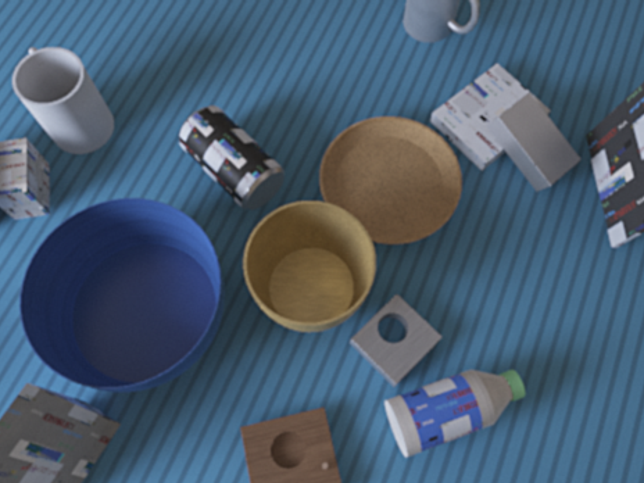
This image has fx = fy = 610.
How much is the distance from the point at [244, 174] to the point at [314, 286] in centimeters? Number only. 15
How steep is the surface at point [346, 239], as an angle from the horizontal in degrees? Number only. 79
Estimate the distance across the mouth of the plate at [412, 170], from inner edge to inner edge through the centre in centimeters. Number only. 16
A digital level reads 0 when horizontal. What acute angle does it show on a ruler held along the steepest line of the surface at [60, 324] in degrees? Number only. 69
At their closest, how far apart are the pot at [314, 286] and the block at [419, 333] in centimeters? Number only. 2
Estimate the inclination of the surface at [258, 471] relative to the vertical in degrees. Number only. 90
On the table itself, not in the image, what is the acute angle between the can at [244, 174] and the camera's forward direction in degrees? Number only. 43
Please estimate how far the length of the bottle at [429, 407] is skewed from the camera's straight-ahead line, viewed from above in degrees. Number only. 71
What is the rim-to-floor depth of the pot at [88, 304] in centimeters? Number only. 9
